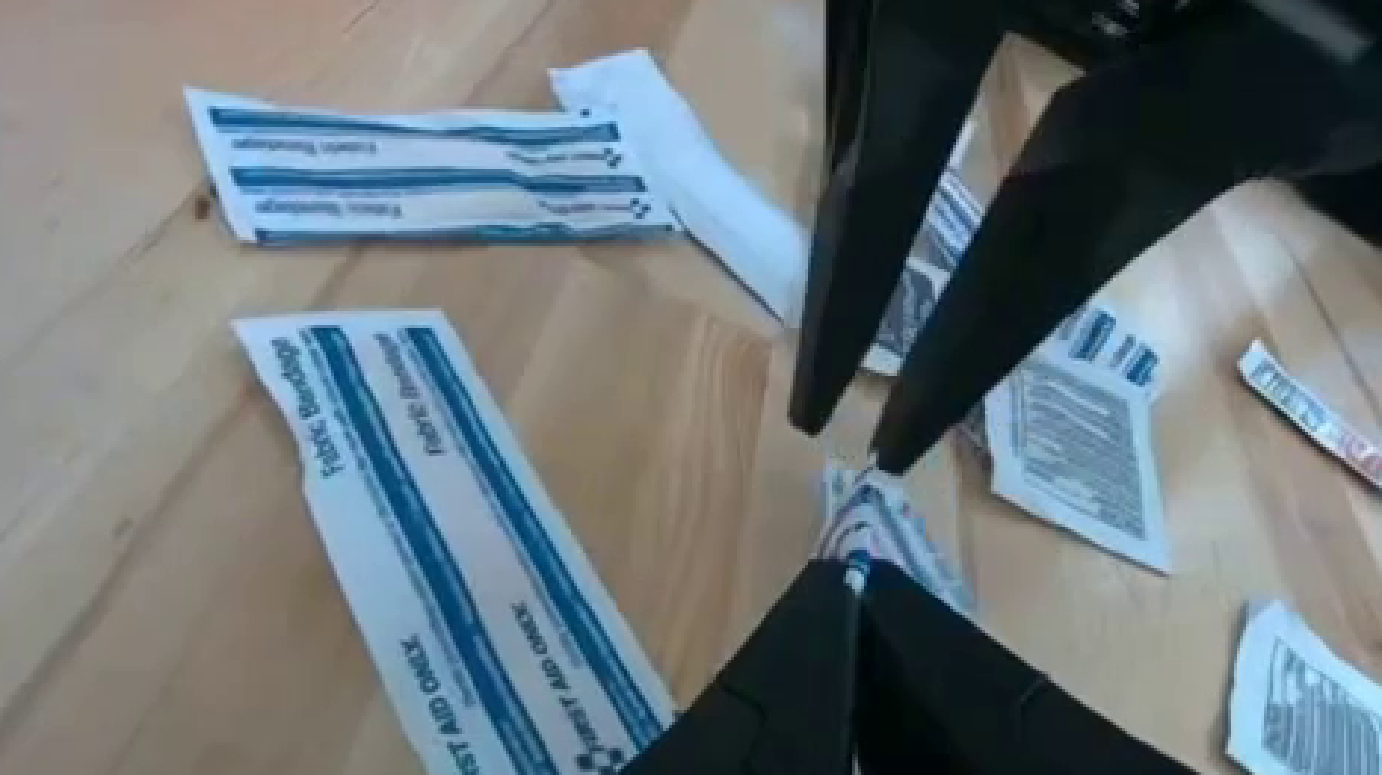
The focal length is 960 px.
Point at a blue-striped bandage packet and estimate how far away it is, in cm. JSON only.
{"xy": [519, 681], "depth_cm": 12.7}
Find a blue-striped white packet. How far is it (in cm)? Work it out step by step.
Position in the image: (474, 173)
Endpoints: (210, 165), (656, 192)
Span in pixels = sqrt((656 - 210)^2 + (192 - 165)^2) = 447 px
Physical span ≈ 8.8 cm
Depth = focal length * physical span / span in pixels = 960 * 8.8 / 447 = 18.9 cm
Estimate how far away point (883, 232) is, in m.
0.131
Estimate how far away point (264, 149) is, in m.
0.172
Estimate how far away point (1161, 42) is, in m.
0.122
